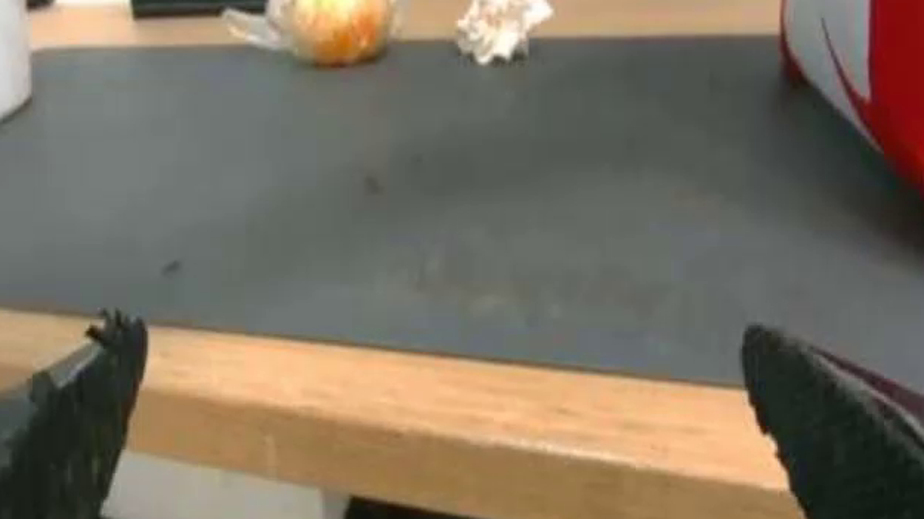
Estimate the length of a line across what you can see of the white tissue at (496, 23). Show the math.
Real size ≈ 4.9 cm
Edges: (467, 11), (528, 37)
Apparent size = √((528 - 467)² + (37 - 11)²) = 66 px
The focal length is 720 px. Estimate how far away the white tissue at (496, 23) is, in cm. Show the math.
Depth = focal length × real size / apparent size = 720 × 4.9 / 66 = 53.5 cm
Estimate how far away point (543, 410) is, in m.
0.222
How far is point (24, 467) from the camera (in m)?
0.087
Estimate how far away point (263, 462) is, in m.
0.243
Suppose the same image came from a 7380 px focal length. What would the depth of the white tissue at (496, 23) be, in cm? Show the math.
Depth = focal length × real size / apparent size = 7380 × 4.9 / 66 = 547.9 cm
